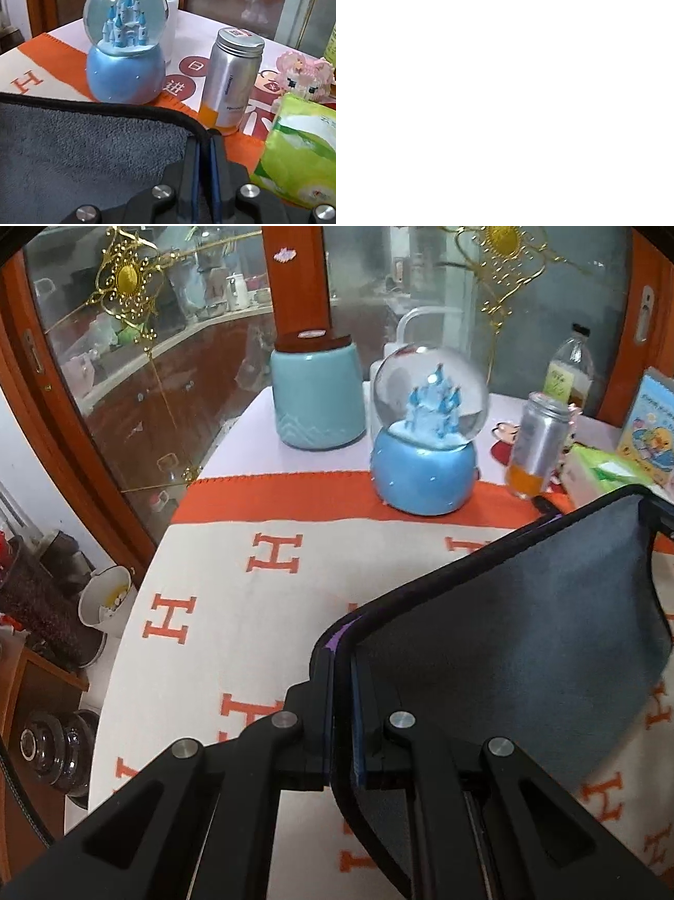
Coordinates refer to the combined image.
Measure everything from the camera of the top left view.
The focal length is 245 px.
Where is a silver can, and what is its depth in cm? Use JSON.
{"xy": [233, 79], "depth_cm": 24.5}
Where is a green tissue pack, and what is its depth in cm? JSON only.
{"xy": [323, 155], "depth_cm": 18.5}
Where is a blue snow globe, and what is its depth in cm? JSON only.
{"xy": [123, 59], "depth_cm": 25.6}
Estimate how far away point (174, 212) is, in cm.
6.8
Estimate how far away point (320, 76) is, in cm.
29.8
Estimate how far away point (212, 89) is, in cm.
26.1
